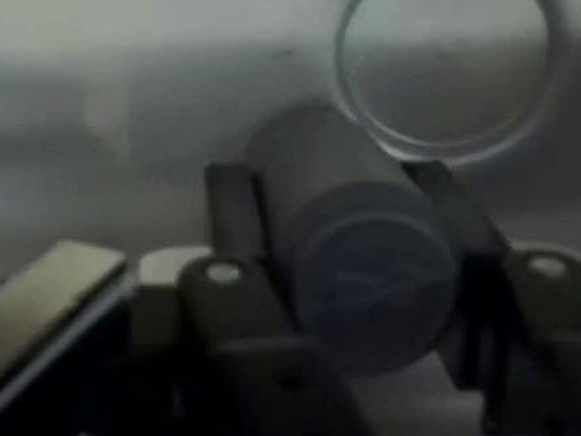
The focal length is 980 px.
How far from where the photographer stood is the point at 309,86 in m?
0.18

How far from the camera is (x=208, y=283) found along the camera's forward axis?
12.5 cm

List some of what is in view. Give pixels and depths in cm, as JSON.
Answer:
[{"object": "gray block", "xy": [361, 242], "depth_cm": 13.6}]

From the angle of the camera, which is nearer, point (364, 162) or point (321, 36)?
point (364, 162)

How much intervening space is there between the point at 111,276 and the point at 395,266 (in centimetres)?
4.0

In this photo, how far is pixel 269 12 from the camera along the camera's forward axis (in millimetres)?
178

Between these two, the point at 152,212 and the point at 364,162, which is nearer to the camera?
the point at 364,162

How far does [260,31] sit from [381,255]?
61 mm

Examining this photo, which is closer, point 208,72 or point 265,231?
point 265,231

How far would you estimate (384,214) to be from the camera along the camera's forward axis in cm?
13.6

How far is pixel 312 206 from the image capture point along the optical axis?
0.14m

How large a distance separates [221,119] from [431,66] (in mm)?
40

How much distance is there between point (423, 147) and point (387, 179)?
52 millimetres

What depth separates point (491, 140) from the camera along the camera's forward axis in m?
0.19

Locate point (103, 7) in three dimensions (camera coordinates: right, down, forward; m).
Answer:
(-0.034, -0.039, 0.175)

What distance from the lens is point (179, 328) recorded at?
0.404 feet

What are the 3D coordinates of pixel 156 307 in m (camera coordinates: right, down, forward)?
(-0.018, 0.012, 0.128)

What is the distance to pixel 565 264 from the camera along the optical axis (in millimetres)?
137
